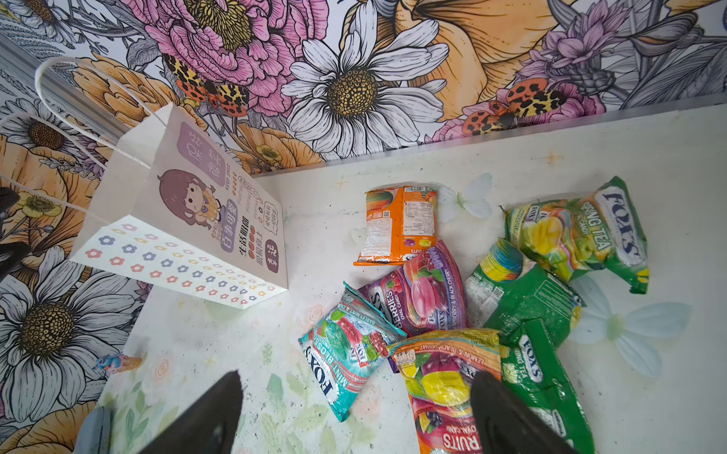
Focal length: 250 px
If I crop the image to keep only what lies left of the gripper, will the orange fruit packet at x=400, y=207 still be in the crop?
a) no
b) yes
a
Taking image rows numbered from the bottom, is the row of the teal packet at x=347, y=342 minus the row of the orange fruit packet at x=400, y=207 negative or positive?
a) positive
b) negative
b
